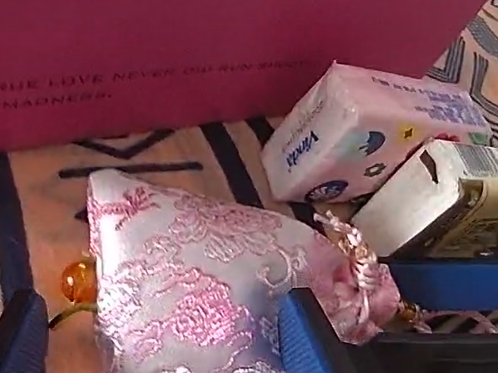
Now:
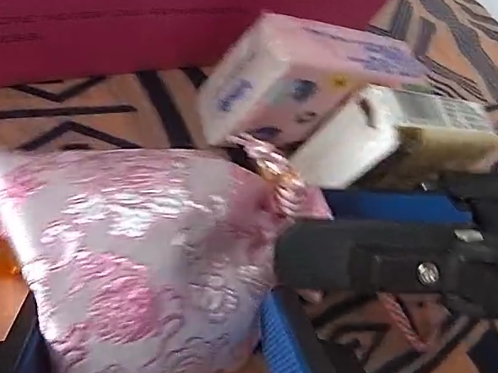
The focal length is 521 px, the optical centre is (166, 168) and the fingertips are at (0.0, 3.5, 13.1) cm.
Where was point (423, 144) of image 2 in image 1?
[483, 196]
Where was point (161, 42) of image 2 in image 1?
[229, 95]
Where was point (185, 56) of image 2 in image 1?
[253, 107]
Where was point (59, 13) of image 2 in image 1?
[129, 72]
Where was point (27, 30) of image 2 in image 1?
[94, 89]
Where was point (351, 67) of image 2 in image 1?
[417, 117]
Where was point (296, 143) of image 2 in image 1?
[365, 197]
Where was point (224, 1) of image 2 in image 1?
[291, 54]
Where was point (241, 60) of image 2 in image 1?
[309, 111]
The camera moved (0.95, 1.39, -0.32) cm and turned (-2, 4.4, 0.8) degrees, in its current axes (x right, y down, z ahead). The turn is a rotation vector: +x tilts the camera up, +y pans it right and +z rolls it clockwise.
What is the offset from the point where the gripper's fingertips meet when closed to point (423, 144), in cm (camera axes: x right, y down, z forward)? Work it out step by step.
Match in image 1: (483, 196)
Lens distortion: too large to triangulate
Depth ≈ 15.5 cm
Right of the camera ≈ 8.4 cm
Down from the camera ≈ -0.8 cm
Offset = (right, down, depth) − fingertips = (8.4, -0.8, 15.5) − (0.0, 3.5, 13.1) = (8.4, -4.3, 2.4) cm
Between the fingers? no
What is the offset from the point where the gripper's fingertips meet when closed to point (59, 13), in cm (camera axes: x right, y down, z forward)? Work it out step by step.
Match in image 1: (129, 72)
Lens distortion: too large to triangulate
Depth ≈ 15.1 cm
Right of the camera ≈ -3.2 cm
Down from the camera ≈ -4.7 cm
Offset = (right, down, depth) − fingertips = (-3.2, -4.7, 15.1) − (0.0, 3.5, 13.1) = (-3.2, -8.2, 2.0) cm
Between the fingers? no
